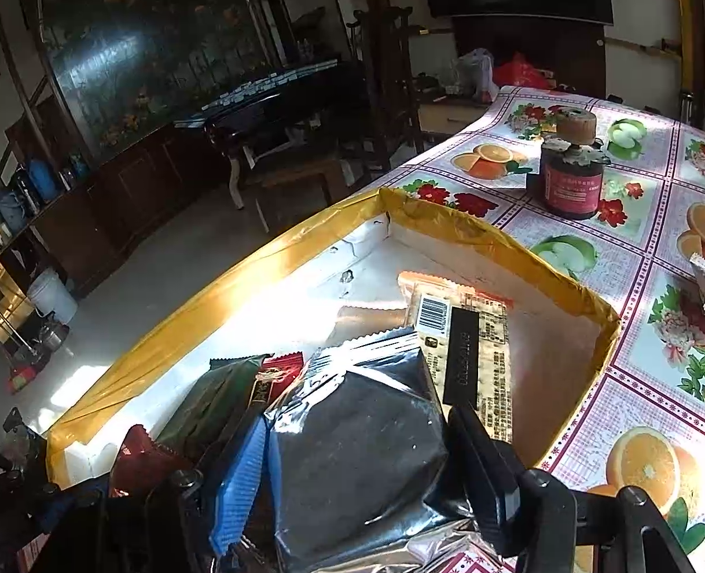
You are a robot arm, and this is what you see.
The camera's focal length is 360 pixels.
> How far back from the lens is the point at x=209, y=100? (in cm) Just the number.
246.6
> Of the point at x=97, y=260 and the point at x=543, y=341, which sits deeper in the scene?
point at x=97, y=260
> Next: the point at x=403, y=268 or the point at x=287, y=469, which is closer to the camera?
point at x=287, y=469
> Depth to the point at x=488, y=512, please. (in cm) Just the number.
6.8
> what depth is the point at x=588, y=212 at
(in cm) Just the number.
24.7
